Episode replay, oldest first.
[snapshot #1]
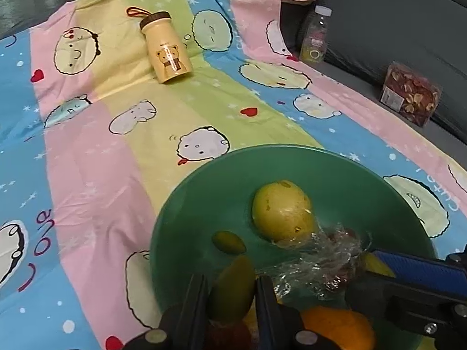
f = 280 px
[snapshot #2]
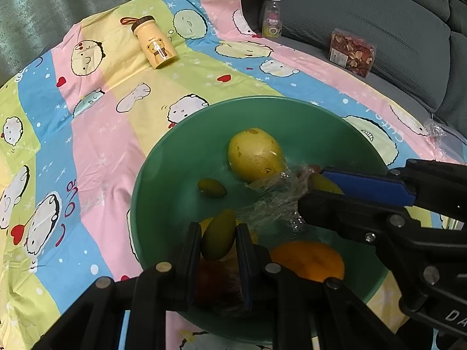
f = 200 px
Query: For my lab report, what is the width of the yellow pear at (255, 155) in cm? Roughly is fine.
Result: 5cm
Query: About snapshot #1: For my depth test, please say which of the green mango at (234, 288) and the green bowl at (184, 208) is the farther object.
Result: The green bowl
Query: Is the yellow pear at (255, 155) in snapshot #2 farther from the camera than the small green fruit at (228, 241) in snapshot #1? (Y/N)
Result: N
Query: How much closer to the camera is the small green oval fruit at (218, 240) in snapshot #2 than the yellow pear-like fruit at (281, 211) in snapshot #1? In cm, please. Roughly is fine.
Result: 12cm
